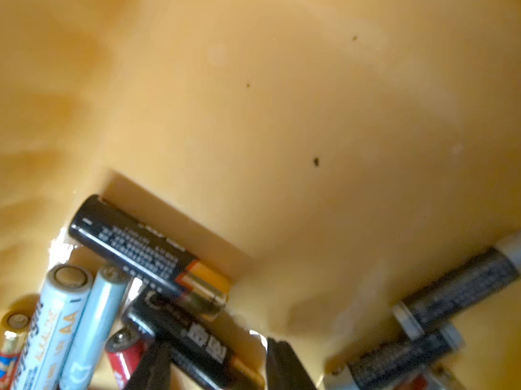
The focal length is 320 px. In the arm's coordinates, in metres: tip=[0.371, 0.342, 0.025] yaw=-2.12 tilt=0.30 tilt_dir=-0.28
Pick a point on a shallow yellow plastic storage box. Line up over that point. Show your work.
Shallow yellow plastic storage box: pixel (373, 78)
Going straight down, the gripper lands at: (216, 352)
Error right in the image ≈ 0.041 m
Error up in the image ≈ 0.077 m
Image right, in the arm's axes = (cos(yaw), sin(yaw)) = (cos(-2.12), sin(-2.12)) = (-0.522, -0.853)
Image up, in the arm's axes = (-sin(yaw), cos(yaw)) = (0.853, -0.522)
Move = error right × image right + error up × image up = 0.041 × (-0.522, -0.853) + 0.077 × (0.853, -0.522) = (0.044, -0.075) m
Goal = tip + move = (0.371, 0.342) + (0.044, -0.075) = (0.415, 0.267) m
Length of the move = √(0.044² + (-0.075)²) = 0.087 m
Lined up before moving (within 0.02 m)? 0.087 ≥ 0.02, so no
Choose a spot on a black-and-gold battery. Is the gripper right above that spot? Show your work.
Black-and-gold battery: pixel (204, 357)
Going straight down, the gripper lands at: (216, 352)
Error right in the image ≈ -0.004 m
Error up in the image ≈ -0.001 m
Image right, in the arm's axes = (cos(yaw), sin(yaw)) = (cos(-2.12), sin(-2.12)) = (-0.522, -0.853)
Image up, in the arm's axes = (-sin(yaw), cos(yaw)) = (0.853, -0.522)
Move = error right × image right + error up × image up = -0.004 × (-0.522, -0.853) + (-0.001) × (0.853, -0.522) = (0.001, 0.004) m
Goal = tip + move = (0.371, 0.342) + (0.001, 0.004) = (0.372, 0.346) m
Length of the move = √(0.001² + 0.004²) = 0.004 m
Lined up (within 0.02 m)? 0.004 < 0.02, so yes
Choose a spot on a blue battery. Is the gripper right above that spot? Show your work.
Blue battery: pixel (109, 287)
Going straight down, the gripper lands at: (216, 352)
Error right in the image ≈ -0.033 m
Error up in the image ≈ 0.018 m
Image right, in the arm's axes = (cos(yaw), sin(yaw)) = (cos(-2.12), sin(-2.12)) = (-0.522, -0.853)
Image up, in the arm's axes = (-sin(yaw), cos(yaw)) = (0.853, -0.522)
Move = error right × image right + error up × image up = -0.033 × (-0.522, -0.853) + 0.018 × (0.853, -0.522) = (0.033, 0.019) m
Goal = tip + move = (0.371, 0.342) + (0.033, 0.019) = (0.404, 0.361) m
Length of the move = √(0.033² + 0.019²) = 0.038 m
Lined up (within 0.02 m)? 0.038 ≥ 0.02, so no
